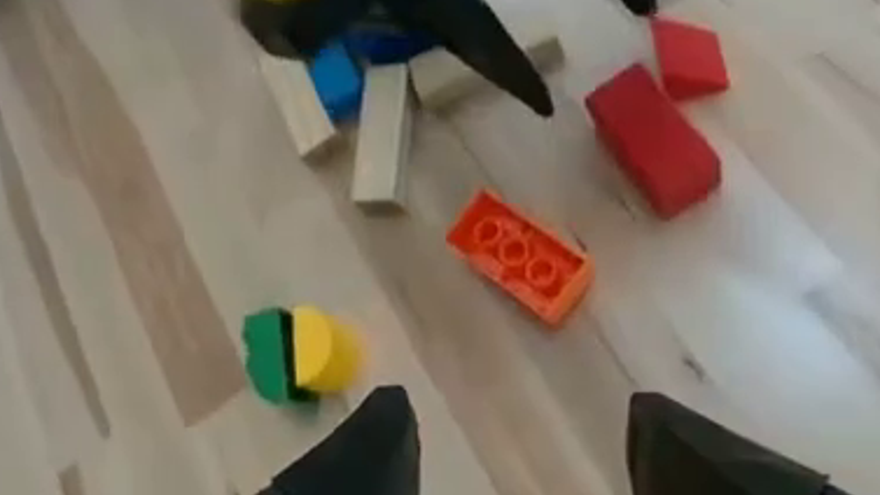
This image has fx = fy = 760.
Query: Suppose the image is cut down the middle and the two halves trade places. Would the red block seen at (666,157) then sit in the left-hand half?
Result: yes
Query: Is pulling the red block seen at (666,157) to the left in the photo a way to move it away from the small orange block seen at (505,243)?
Result: no
Query: If the gripper were directly over the blue block seen at (334,73) but should be over the small orange block seen at (505,243), which way should it shift to correct the error, right or left?
Result: right
Query: Once the picture is rotated 180 degrees, which would have the smaller top-origin y pixel value, the red block seen at (666,157) or the small orange block seen at (505,243)?
Result: the small orange block
